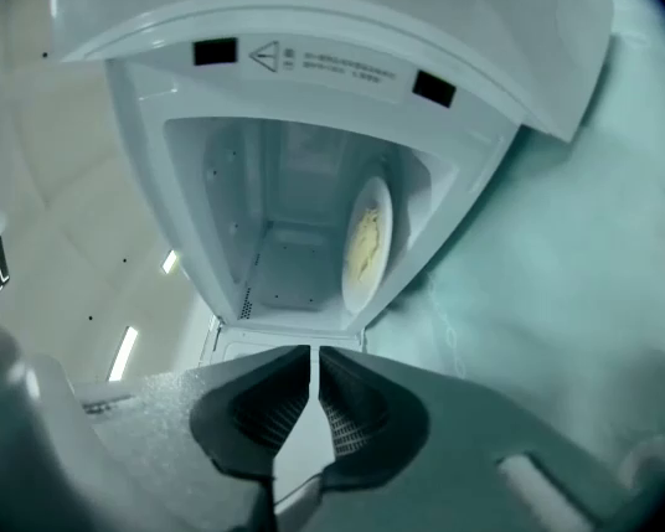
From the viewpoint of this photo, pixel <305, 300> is 333 mm away.
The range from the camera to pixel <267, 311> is 299 mm.
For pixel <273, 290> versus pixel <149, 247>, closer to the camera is pixel <273, 290>.
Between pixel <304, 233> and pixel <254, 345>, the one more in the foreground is pixel <254, 345>.
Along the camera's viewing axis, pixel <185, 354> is 2470 mm out.
